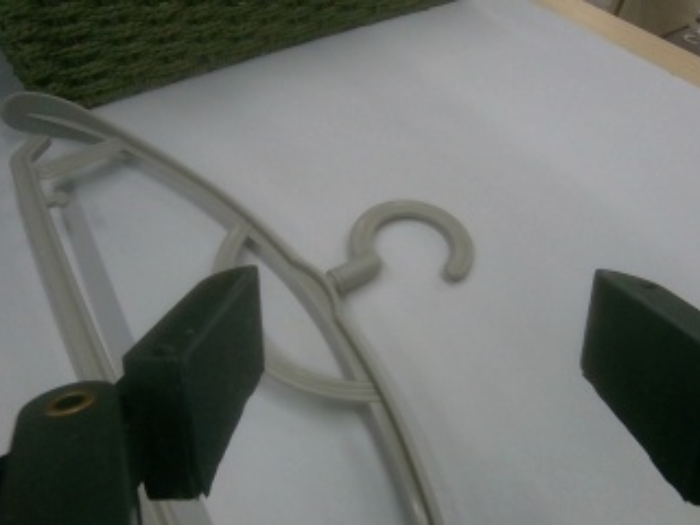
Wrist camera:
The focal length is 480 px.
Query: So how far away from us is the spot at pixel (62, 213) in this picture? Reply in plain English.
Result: The camera sees the spot at pixel (62, 213) at a depth of 26.5 cm.
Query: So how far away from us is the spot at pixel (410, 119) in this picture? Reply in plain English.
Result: The camera sees the spot at pixel (410, 119) at a depth of 31.8 cm.
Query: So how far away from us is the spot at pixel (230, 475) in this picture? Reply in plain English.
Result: The camera sees the spot at pixel (230, 475) at a depth of 18.0 cm.
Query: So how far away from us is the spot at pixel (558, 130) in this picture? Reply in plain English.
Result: The camera sees the spot at pixel (558, 130) at a depth of 31.3 cm.
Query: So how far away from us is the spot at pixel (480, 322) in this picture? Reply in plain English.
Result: The camera sees the spot at pixel (480, 322) at a depth of 22.0 cm.
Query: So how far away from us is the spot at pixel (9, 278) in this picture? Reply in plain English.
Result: The camera sees the spot at pixel (9, 278) at a depth of 23.8 cm.
